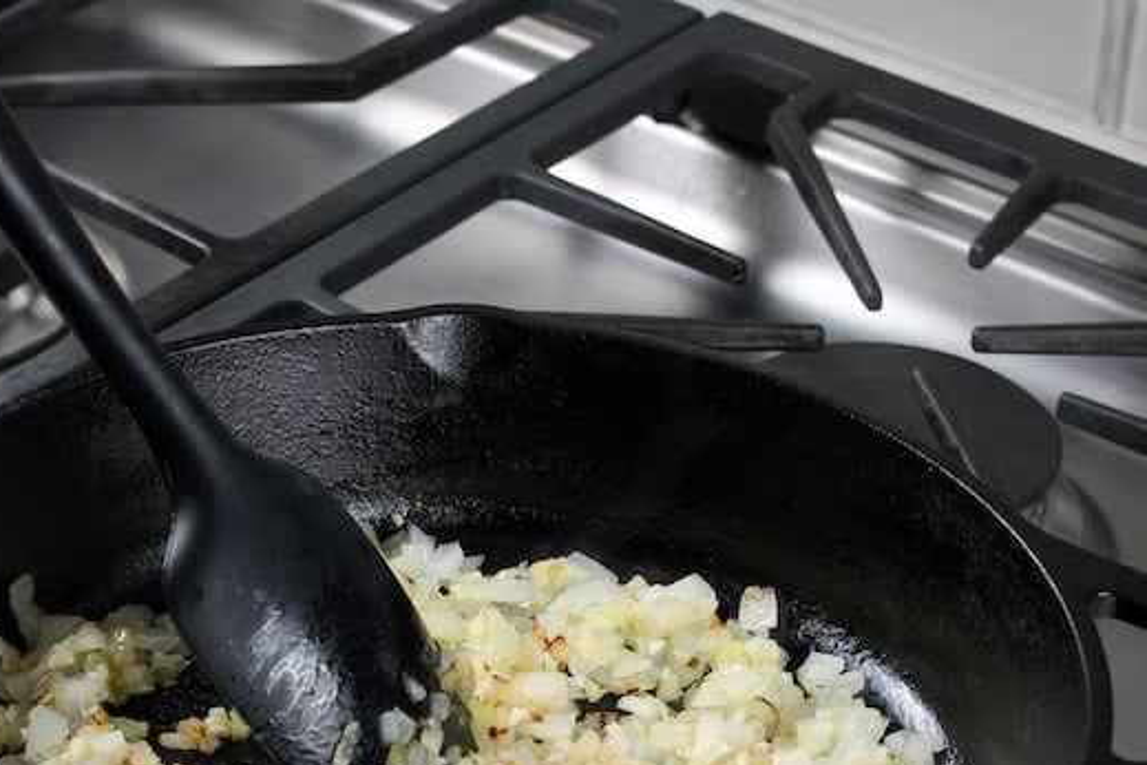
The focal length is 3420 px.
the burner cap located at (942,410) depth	102.5 centimeters
